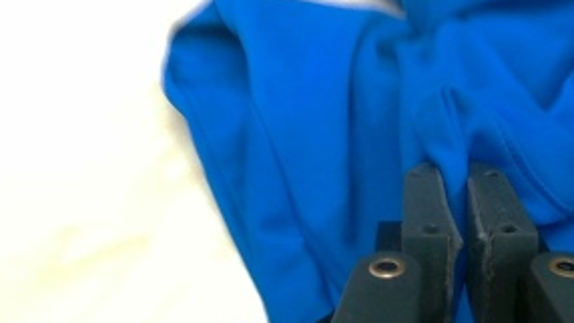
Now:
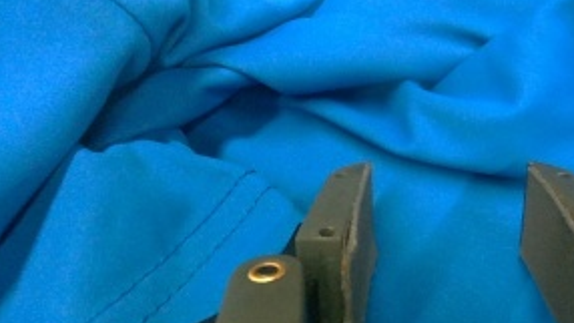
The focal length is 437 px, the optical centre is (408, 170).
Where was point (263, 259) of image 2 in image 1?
on the gripper
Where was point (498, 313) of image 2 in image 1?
out of view
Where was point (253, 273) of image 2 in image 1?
on the gripper
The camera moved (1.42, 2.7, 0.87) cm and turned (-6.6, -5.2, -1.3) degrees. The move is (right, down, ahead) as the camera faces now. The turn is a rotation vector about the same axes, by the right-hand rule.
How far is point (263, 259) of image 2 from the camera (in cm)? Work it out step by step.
Same point in image 1: it moves with the camera, so can't triangulate
Depth by eye ≈ 7.2 cm
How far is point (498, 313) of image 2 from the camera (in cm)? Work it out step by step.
Same point in image 1: out of view, so can't triangulate
Depth by eye ≈ 9.8 cm
